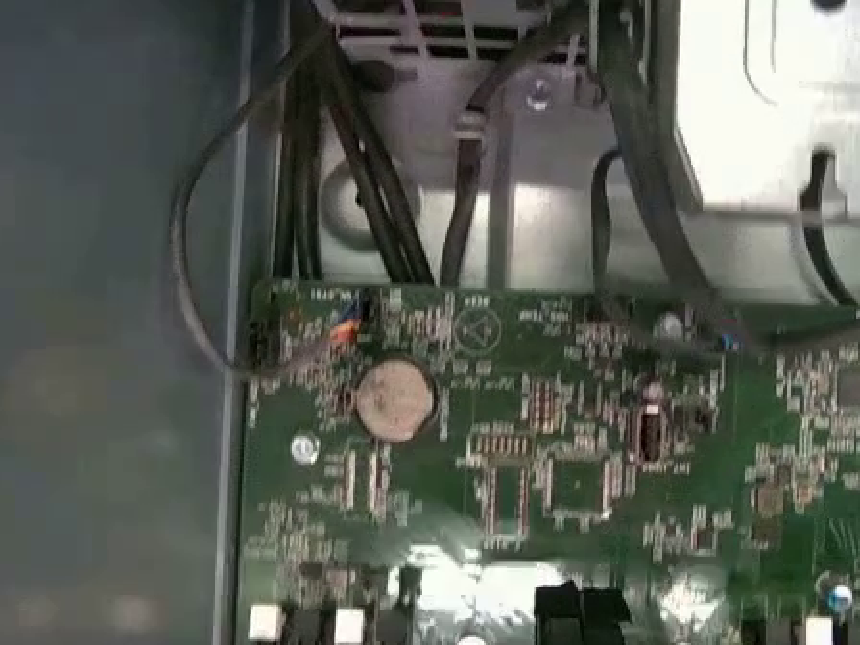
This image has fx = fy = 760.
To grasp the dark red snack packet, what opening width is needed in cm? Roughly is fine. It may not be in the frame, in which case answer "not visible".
not visible
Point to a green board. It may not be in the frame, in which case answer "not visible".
<557, 480>
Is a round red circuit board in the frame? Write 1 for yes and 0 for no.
0
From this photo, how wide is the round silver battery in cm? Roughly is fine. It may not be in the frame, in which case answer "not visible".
2
